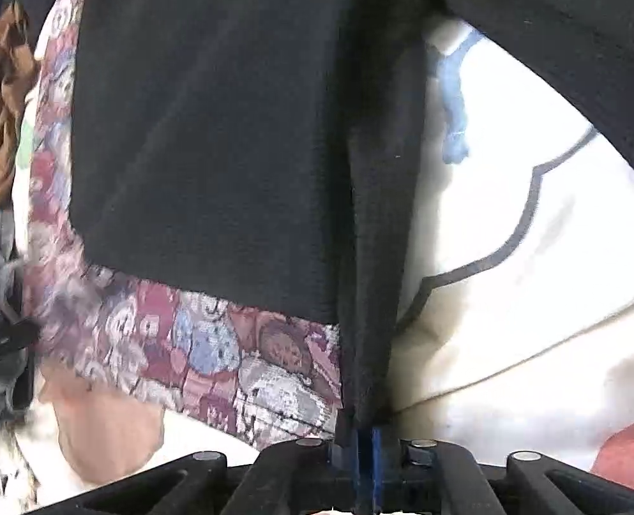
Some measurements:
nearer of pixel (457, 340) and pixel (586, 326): pixel (586, 326)
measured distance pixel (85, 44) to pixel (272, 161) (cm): 18.8
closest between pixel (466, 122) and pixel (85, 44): pixel (466, 122)
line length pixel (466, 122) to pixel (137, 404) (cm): 22.4
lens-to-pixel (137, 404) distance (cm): 24.7
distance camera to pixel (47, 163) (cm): 30.1
